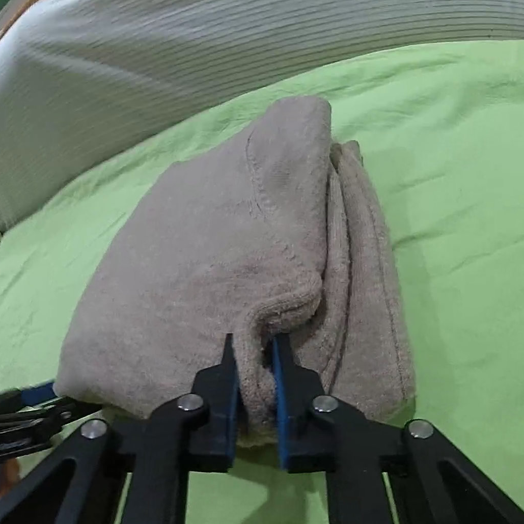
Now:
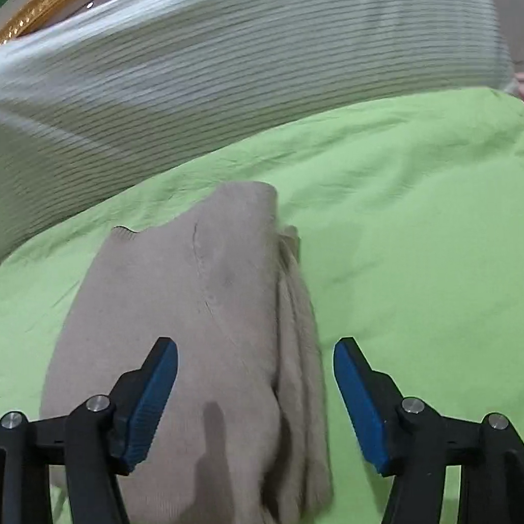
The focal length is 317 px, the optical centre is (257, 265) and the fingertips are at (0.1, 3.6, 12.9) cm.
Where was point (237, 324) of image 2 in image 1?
[290, 220]
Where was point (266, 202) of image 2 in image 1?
[321, 112]
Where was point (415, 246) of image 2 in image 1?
[475, 163]
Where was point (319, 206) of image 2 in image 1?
[378, 129]
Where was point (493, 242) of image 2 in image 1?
out of view
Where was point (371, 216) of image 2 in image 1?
[431, 138]
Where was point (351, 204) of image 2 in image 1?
[409, 128]
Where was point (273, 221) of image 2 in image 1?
[327, 128]
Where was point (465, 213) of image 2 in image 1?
[520, 140]
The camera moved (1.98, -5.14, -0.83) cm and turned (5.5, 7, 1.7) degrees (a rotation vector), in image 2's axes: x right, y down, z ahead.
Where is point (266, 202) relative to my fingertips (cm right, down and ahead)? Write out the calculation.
In image 1: (321, 112)
Lens distortion: too large to triangulate
Depth by eye: about 24.5 cm
Right of the camera = (x - centre x) * depth / focal length = (266 - 257) * 24.5 / 317 = 0.7 cm
Down from the camera = (y - centre y) * depth / focal length = (202 - 265) * 24.5 / 317 = -4.9 cm
From the fingertips = (right, down, depth) - fingertips = (0.7, -4.9, 24.5) - (0.1, 3.6, 12.9) = (0.6, -8.5, 11.6) cm
Between the fingers? no
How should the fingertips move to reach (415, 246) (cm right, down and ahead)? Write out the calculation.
In image 1: (475, 163)
Lens distortion: too large to triangulate
Depth by eye: about 23.9 cm
Right of the camera: about 13.0 cm
Down from the camera: about -1.6 cm
From the fingertips = (right, down, depth) - fingertips = (13.0, -1.6, 23.9) - (0.1, 3.6, 12.9) = (12.9, -5.2, 11.0) cm
Between the fingers? no
